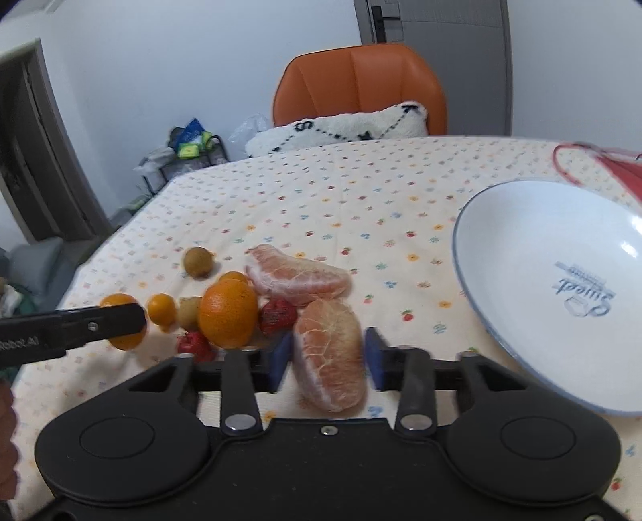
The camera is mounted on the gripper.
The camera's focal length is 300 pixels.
The empty white plate located at (x=521, y=224): less than 100 millimetres from camera? No.
Distance from camera: which is greater, the surface at (x=234, y=218) or the surface at (x=190, y=49)? surface at (x=190, y=49)
Which of the red fruit located at (x=277, y=316) and the surface at (x=87, y=200) is the camera farther from? surface at (x=87, y=200)
How far off is the surface at (x=108, y=377) from whoever took this picture, in mm? Digits only. 172
Is the surface at (x=373, y=287) or the surface at (x=394, y=17) the nearer one? surface at (x=373, y=287)
